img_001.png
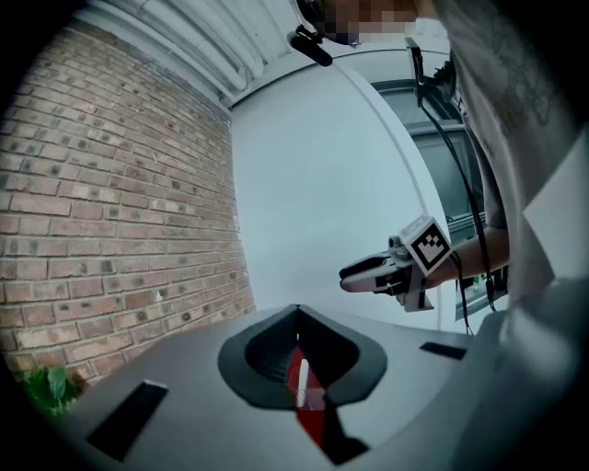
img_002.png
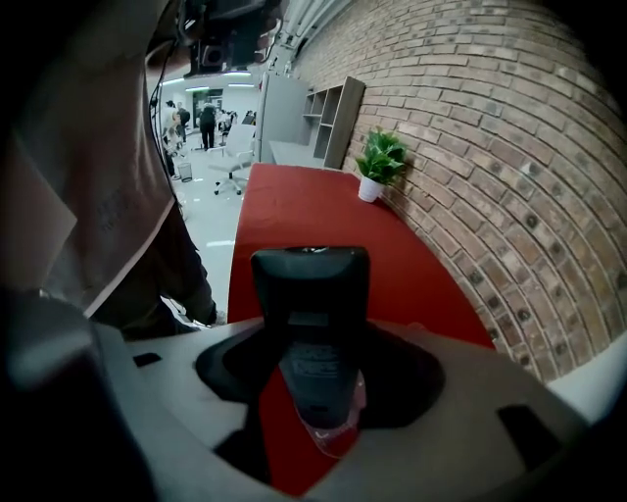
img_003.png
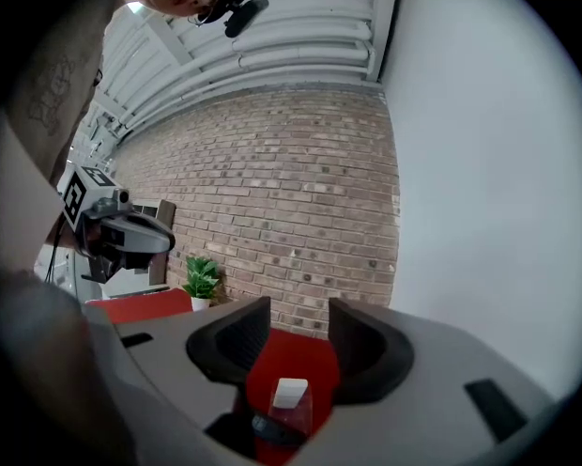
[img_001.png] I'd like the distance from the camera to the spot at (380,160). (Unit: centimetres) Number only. 60.6
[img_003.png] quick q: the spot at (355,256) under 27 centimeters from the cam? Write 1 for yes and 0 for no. 0
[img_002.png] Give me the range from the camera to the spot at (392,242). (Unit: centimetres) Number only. 43.5
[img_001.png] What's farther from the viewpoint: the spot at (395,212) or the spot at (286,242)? spot at (286,242)
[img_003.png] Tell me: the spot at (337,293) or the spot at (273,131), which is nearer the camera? spot at (337,293)
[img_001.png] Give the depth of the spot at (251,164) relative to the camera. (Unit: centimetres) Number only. 89.1
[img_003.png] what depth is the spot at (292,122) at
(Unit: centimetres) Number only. 80.5
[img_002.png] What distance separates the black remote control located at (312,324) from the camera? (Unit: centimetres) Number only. 7.3
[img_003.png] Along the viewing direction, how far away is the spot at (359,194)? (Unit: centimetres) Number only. 67.9
